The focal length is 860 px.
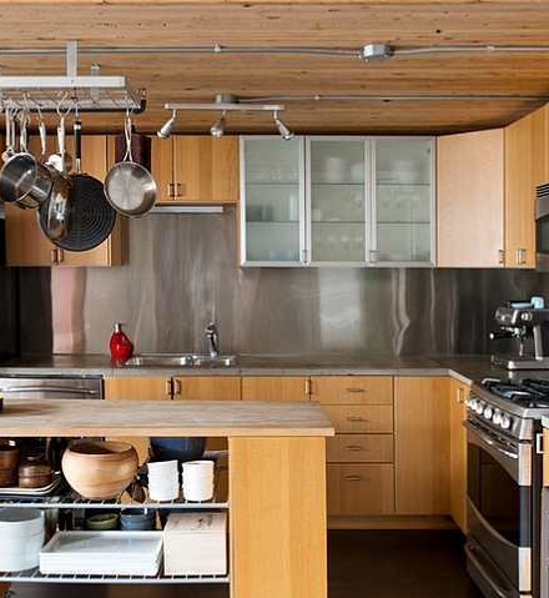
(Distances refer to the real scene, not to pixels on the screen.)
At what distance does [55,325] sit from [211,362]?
1100mm

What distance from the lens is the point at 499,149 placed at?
485cm

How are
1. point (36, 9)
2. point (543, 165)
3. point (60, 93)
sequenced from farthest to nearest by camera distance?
point (543, 165)
point (60, 93)
point (36, 9)

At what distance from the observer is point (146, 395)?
15.8 feet

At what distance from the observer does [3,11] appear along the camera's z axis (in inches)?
114

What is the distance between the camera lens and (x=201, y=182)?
5.12m

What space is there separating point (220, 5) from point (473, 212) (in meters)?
2.58

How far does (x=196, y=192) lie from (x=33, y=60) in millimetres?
1709

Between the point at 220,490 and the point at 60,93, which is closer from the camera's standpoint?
the point at 60,93

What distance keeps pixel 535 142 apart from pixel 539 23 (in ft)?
4.26

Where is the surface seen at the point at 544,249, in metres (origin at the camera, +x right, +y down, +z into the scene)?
(1.26, -0.23, 4.05)

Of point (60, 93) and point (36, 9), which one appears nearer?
point (36, 9)

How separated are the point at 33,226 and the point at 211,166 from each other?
1134 mm

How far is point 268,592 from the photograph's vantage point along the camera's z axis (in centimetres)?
303

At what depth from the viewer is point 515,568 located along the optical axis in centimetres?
332

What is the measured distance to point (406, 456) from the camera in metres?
4.84

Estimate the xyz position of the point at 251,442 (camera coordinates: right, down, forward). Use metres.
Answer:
(-0.08, 0.50, 3.01)

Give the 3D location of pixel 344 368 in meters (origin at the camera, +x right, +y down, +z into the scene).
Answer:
(0.40, 0.39, 4.84)

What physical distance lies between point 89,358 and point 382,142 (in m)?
2.22

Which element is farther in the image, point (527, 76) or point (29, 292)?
point (29, 292)

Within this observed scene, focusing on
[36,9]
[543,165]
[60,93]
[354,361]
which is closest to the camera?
[36,9]

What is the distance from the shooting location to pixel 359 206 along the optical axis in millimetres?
5154

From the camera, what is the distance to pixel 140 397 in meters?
4.81
